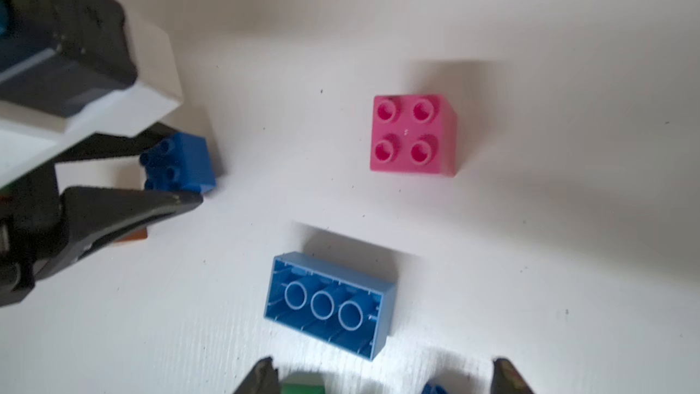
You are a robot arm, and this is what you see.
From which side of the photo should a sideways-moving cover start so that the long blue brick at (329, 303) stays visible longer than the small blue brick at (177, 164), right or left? left
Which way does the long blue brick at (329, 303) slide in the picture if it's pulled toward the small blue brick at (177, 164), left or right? left
